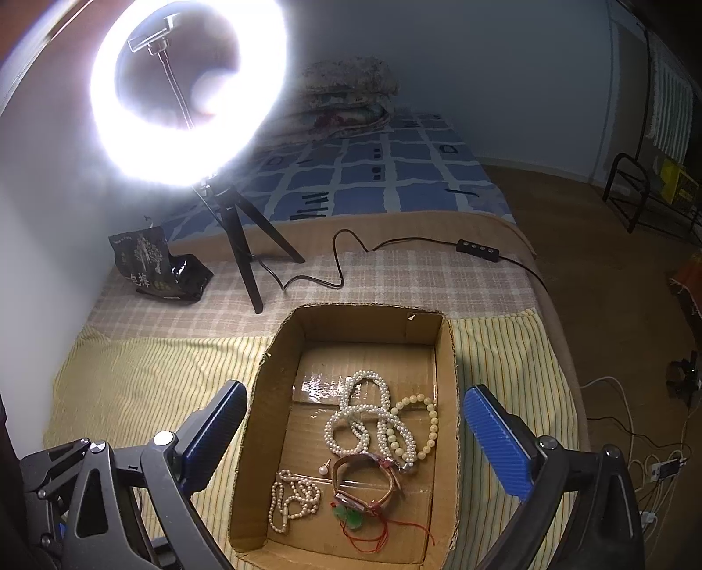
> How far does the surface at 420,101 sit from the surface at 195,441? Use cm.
157 cm
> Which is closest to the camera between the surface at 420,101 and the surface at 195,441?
the surface at 195,441
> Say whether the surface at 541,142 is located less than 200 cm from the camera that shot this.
yep
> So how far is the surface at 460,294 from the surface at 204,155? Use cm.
37 cm
